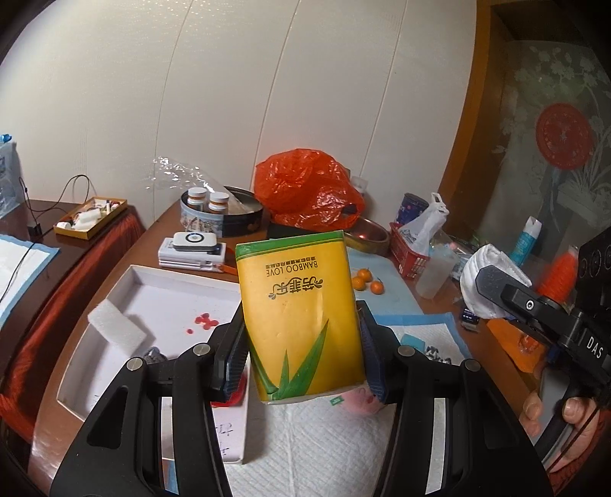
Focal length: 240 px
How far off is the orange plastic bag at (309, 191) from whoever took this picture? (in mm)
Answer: 621 mm
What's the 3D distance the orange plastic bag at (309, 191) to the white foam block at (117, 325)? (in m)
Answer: 0.541 m
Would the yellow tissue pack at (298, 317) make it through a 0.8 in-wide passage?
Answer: no
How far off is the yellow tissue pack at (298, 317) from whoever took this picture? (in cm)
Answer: 9.1 cm
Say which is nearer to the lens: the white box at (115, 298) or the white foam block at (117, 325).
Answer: the white foam block
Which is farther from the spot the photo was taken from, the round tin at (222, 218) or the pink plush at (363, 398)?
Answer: the round tin
